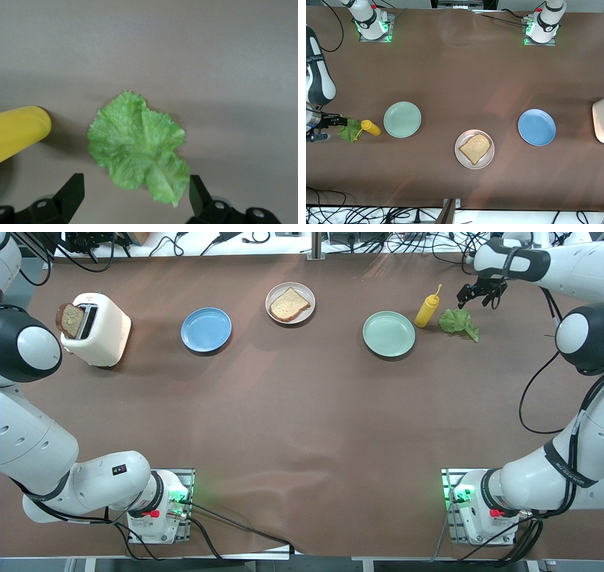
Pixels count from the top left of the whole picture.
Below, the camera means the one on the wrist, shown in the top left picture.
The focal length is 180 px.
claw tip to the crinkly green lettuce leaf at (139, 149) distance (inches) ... 2.8
